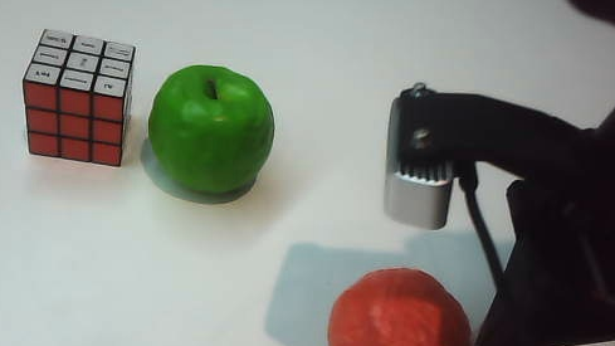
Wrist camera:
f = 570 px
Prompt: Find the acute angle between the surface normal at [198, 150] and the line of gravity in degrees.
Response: roughly 77 deg

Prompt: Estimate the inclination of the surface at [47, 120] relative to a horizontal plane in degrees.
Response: roughly 89 deg

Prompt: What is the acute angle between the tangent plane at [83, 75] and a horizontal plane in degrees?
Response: roughly 0 deg

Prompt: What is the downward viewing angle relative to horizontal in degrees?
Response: roughly 41 deg

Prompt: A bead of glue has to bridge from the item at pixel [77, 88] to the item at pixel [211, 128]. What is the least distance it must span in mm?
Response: roughly 12 millimeters

